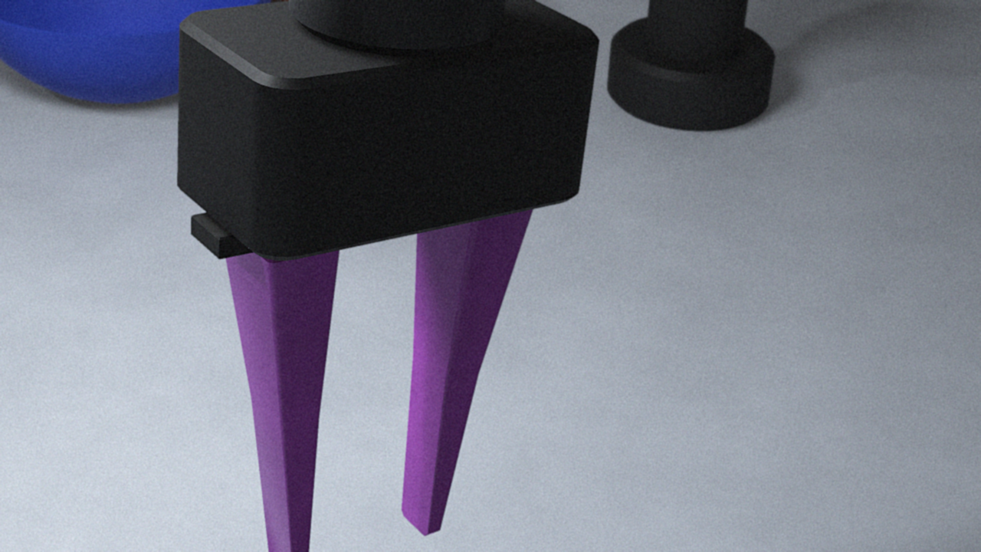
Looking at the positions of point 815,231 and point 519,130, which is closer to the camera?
point 519,130

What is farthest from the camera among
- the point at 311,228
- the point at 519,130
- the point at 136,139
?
the point at 136,139

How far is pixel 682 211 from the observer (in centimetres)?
84.2

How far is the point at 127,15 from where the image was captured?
99.3 cm

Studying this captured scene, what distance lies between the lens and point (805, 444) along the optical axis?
678mm

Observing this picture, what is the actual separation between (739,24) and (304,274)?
55.9 centimetres

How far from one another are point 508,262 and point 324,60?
0.309 ft

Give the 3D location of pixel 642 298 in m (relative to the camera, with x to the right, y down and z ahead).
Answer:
(0.071, 0.011, 0.769)

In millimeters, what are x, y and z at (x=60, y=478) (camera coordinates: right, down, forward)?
(-167, 79, 637)

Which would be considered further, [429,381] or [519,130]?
[429,381]

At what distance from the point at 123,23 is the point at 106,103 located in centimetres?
9.1

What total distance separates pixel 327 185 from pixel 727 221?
0.479 m

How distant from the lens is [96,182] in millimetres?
841

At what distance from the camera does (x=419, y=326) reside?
1.536 feet

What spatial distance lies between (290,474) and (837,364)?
0.354m

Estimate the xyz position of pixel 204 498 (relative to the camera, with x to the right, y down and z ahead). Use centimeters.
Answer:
(-11.0, 8.5, 63.1)

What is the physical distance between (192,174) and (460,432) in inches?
4.64

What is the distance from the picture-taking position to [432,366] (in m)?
0.467

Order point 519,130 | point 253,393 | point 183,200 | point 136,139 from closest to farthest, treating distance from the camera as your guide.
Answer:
point 519,130
point 253,393
point 183,200
point 136,139

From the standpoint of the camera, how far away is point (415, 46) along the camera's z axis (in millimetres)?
386

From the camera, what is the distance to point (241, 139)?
38.1cm

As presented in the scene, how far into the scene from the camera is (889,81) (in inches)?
39.10

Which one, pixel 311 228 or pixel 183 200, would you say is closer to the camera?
pixel 311 228
